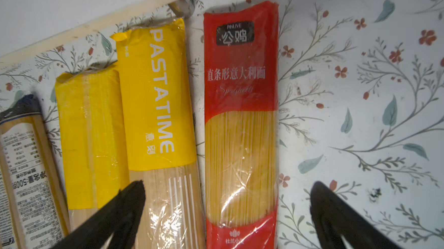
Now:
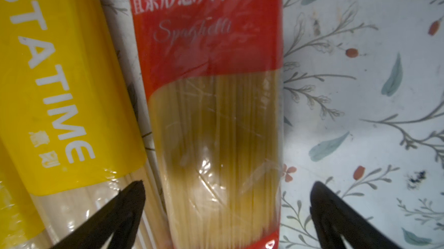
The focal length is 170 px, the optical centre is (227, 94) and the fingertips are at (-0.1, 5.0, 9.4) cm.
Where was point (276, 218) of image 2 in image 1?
[274, 204]
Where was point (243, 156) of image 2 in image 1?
[256, 155]
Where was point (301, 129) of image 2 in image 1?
[292, 150]
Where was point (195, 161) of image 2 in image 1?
[229, 157]
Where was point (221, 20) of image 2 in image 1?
[248, 87]
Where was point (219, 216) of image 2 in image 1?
[239, 195]
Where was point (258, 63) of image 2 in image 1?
[265, 107]
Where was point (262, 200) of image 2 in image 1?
[266, 187]
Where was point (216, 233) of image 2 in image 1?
[237, 209]
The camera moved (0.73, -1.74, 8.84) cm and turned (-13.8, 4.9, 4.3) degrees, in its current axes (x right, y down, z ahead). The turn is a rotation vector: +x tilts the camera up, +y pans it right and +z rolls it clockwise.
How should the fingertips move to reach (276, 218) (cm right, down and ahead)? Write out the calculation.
Same point in image 1: (274, 204)
Lens distortion: small
Without the rotation = (274, 204) rotated by (13.8, -4.9, -4.3) degrees = (260, 149)
Shift in y = 149 - 218 = -69 px
Pixels from centre = 149 - 94 = 55 px
Depth = (focal length * move down - pixels from centre * move ahead) / shift = (170 * (-1.74) - 55 * 8.84) / (-69) = (-295.8 - 486.2) / (-69) = -782 / (-69) = 11.3 cm
Right of the camera ~ 3.3 cm
Down from the camera ~ 7.8 cm
From the fingertips = (right, down, depth) - fingertips = (3.3, 7.8, 11.3) - (-0.1, 5.0, 9.4) = (3.4, 2.8, 1.9) cm
Between the fingers? no
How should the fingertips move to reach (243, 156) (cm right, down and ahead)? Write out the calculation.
Same point in image 1: (256, 155)
Lens distortion: small
Without the rotation = (256, 155) rotated by (13.8, -4.9, -4.3) degrees = (243, 110)
Shift in y = 110 - 156 = -46 px
Pixels from centre = 110 - 94 = 16 px
Depth = (focal length * move down - pixels from centre * move ahead) / shift = (170 * (-1.74) - 16 * 8.84) / (-46) = (-295.8 - 141.44) / (-46) = -437.24 / (-46) = 9.5 cm
Right of the camera ~ 0.9 cm
Down from the camera ~ 3.3 cm
From the fingertips = (right, down, depth) - fingertips = (0.9, 3.3, 9.5) - (-0.1, 5.0, 9.4) = (1.0, -1.7, 0.1) cm
Between the fingers? maybe
